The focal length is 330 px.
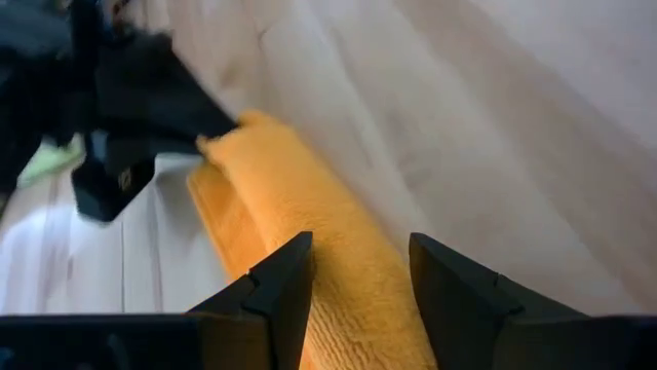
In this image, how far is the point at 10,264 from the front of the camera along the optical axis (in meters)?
0.375

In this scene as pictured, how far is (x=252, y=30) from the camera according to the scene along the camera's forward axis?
256 millimetres

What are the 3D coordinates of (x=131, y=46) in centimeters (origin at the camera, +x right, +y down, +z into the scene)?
(-10.2, -7.2, 16.8)

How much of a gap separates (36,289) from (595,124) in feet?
1.481

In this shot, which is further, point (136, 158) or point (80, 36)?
point (136, 158)

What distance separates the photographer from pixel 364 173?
0.536 ft

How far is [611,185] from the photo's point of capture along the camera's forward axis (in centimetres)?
11.1

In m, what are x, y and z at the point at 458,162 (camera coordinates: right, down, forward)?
(0.054, -0.011, 0.141)

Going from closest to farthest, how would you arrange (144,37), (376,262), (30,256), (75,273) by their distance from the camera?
(376,262) → (144,37) → (75,273) → (30,256)

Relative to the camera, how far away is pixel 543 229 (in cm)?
11.8

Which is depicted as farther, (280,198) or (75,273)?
(75,273)

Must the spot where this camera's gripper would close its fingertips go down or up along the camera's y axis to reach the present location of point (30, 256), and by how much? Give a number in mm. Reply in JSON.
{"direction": "down", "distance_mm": 54}

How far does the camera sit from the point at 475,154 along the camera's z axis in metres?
0.138

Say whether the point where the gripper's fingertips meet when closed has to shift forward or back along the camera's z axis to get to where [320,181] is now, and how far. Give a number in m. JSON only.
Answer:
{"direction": "forward", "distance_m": 0.039}

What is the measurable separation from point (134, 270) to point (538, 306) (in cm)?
26.2

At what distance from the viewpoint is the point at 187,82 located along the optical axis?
18.5 cm

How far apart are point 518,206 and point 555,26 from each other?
7.8 centimetres

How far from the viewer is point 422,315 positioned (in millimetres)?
96

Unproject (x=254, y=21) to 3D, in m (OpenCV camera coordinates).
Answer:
(-0.061, -0.131, 0.259)

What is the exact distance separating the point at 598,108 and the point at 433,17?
89mm

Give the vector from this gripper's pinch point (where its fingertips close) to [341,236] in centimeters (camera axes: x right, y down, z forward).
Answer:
(-0.6, -0.1, 1.7)

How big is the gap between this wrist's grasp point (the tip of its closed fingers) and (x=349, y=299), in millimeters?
19

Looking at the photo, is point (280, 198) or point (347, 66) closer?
point (280, 198)

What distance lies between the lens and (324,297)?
0.374ft

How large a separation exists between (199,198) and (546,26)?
0.644 ft

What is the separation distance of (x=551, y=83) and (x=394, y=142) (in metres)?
0.067

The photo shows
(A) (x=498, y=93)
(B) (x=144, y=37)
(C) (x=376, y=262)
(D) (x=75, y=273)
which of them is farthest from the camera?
(D) (x=75, y=273)
